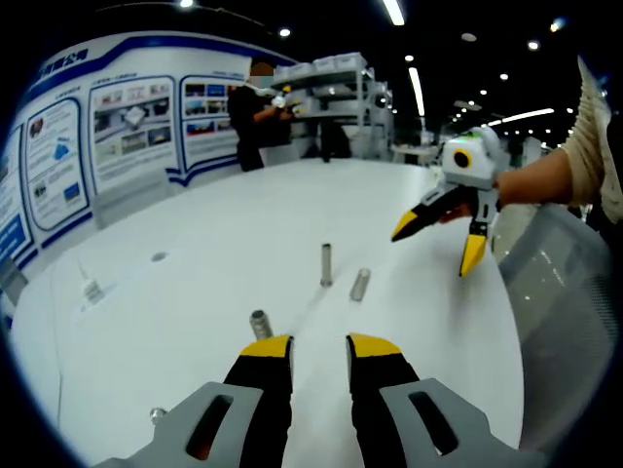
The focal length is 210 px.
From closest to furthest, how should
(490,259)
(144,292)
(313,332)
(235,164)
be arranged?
(313,332), (144,292), (490,259), (235,164)

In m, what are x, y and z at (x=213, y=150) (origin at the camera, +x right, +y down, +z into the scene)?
(-1.163, -1.010, 2.022)

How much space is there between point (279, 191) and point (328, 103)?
390.9 cm

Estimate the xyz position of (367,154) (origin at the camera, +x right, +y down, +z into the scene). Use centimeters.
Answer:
(70.5, -112.6, 255.2)

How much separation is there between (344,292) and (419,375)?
139 mm

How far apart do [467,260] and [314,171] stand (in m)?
1.00

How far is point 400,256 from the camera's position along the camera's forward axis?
0.32 meters

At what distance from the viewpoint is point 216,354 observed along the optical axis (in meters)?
0.17

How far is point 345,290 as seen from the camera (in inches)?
10.12

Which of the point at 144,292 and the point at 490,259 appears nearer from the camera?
the point at 144,292

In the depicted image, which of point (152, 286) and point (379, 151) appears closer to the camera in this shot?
point (152, 286)

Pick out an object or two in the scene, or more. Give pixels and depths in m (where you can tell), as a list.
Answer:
- sprung pin (260, 323): 0.148 m
- small metal stub (157, 416)

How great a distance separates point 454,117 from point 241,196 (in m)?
6.47

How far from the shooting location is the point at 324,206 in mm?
548

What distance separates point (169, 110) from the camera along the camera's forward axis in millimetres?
1370

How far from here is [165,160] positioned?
155.1 centimetres

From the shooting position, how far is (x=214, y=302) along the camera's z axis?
23.4 centimetres

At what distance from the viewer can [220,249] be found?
357 millimetres
